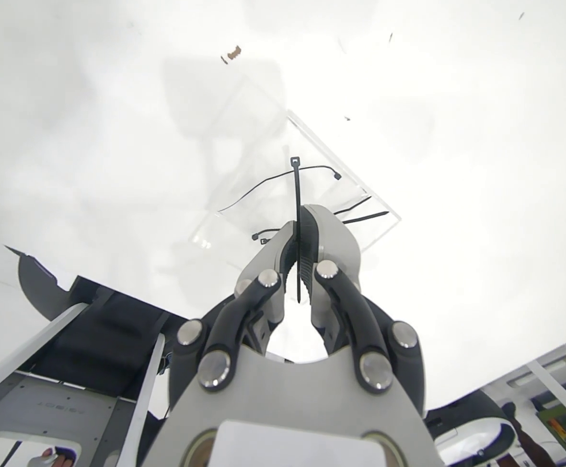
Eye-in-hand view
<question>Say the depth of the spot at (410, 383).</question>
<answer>~6.0 cm.</answer>
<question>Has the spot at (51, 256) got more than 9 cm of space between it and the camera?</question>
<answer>Yep.</answer>
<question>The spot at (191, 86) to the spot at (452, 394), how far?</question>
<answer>~50.6 cm.</answer>
